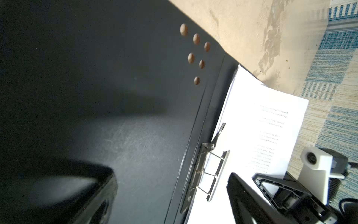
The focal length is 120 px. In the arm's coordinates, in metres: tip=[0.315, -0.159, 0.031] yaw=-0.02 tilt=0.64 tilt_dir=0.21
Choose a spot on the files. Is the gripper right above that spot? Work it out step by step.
Files: at (261, 124)
Where the gripper would land: (157, 161)
Gap right in the image ≈ 0.197 m
Gap up in the image ≈ -0.014 m (measured parallel to the ground, though from here the point appears above the landing spot)
Image right, in the arm's axes = (cos(yaw), sin(yaw)) = (cos(-0.02), sin(-0.02)) = (1.000, -0.020)
Image up, in the arm's axes = (-sin(yaw), cos(yaw)) = (0.020, 1.000)
Move = gap right · image right + gap up · image up = 0.197 · (1.000, -0.020) + (-0.014) · (0.020, 1.000) = (0.197, -0.018) m
New position = tip + move = (0.315, -0.159) + (0.197, -0.018) = (0.512, -0.177) m
Length of the move = √(0.197² + (-0.018)²) = 0.198 m
Lined up (within 0.02 m)? 0.198 ≥ 0.02, so no
